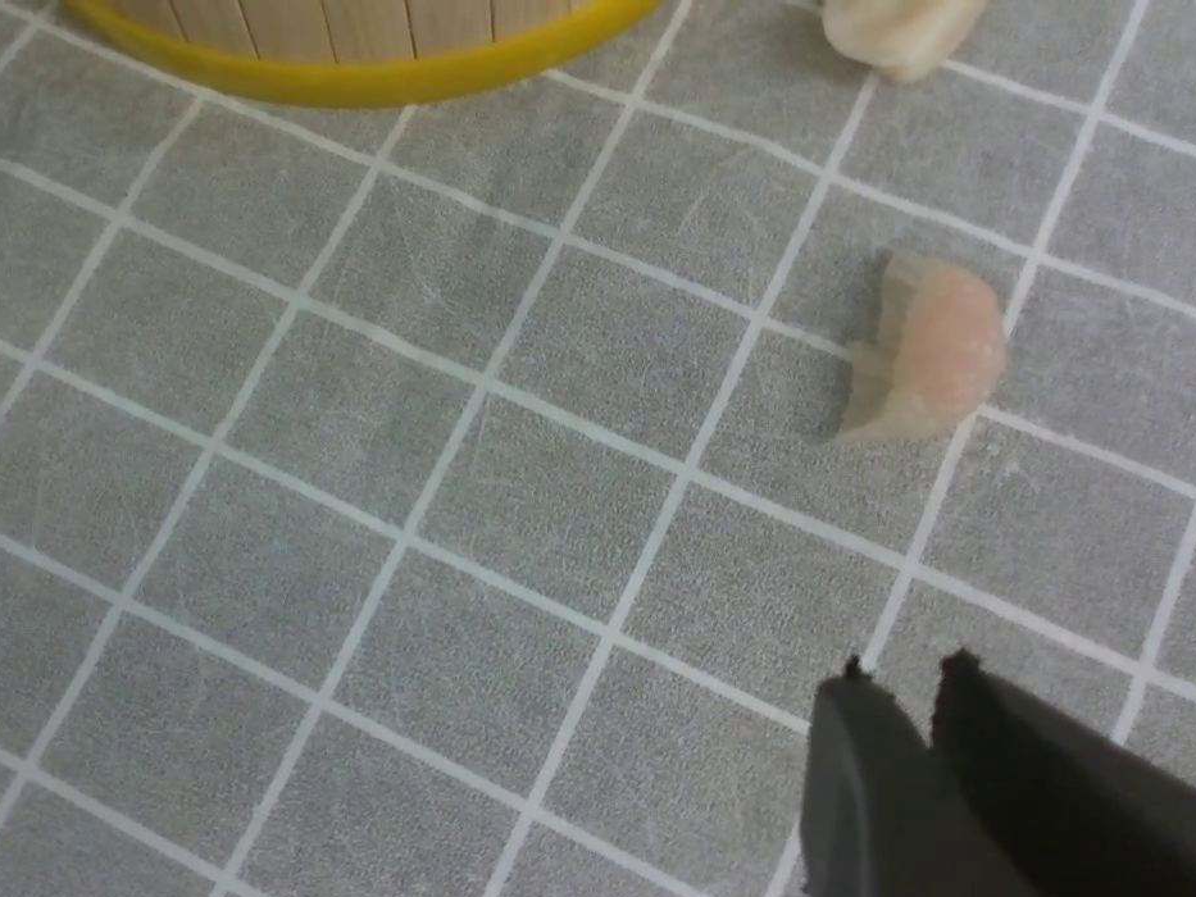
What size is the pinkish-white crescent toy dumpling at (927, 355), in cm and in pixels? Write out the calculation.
Actual size ≈ 3.9 cm
Endpoints: (915, 438), (942, 261)
Apparent size = √((942 − 915)² + (438 − 261)²) = 179 px
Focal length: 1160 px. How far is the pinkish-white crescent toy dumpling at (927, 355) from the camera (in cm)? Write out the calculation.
Depth = focal length × actual size ÷ apparent size = 1160 × 3.9 ÷ 179 = 25.3 cm
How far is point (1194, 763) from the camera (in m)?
0.228
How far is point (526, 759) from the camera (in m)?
0.238
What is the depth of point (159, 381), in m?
0.269
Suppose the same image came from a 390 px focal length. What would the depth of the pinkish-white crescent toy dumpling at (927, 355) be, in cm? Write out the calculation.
Depth = focal length × actual size ÷ apparent size = 390 × 3.9 ÷ 179 = 8.5 cm
